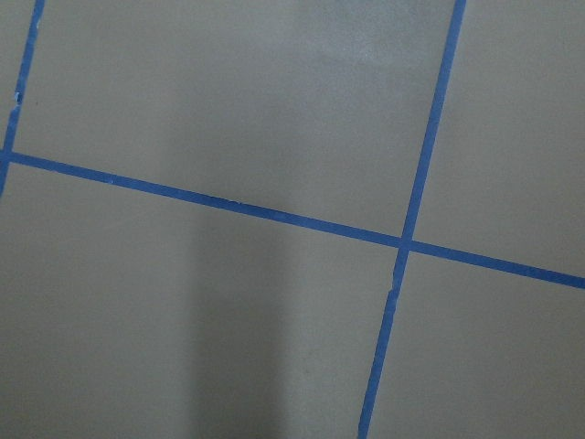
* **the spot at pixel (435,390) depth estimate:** 0.391m
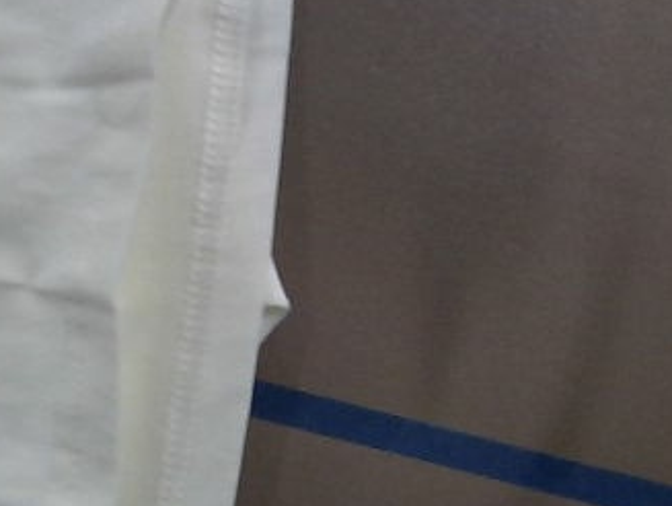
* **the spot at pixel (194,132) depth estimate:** 0.239m
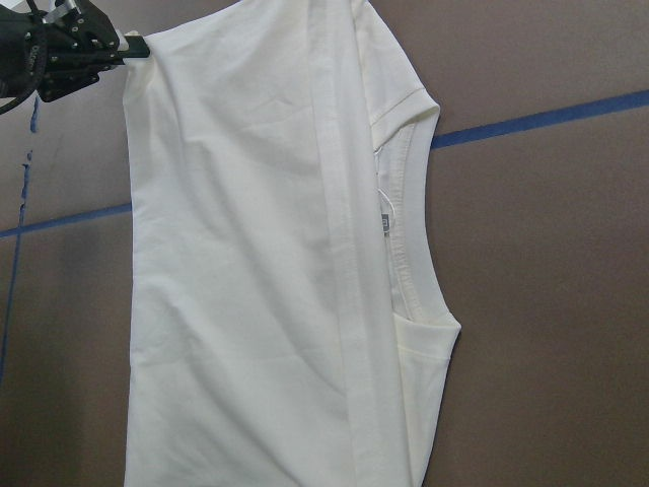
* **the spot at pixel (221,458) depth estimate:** 0.392m
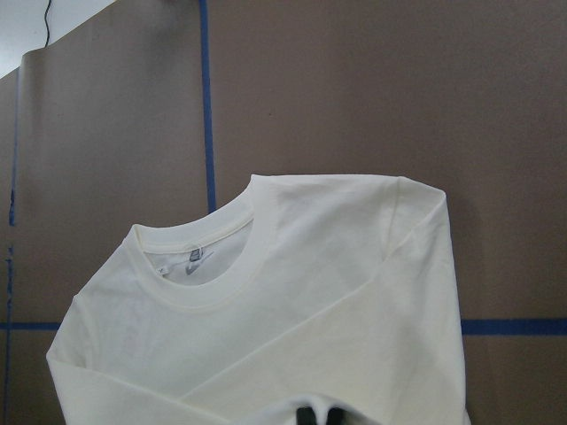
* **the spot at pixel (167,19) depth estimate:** 0.461m
